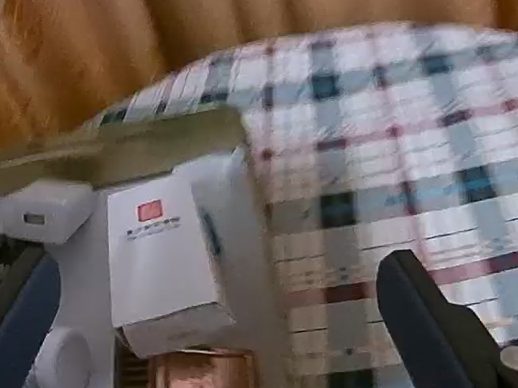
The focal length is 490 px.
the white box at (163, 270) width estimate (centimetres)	4.1
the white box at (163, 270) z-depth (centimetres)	18.1
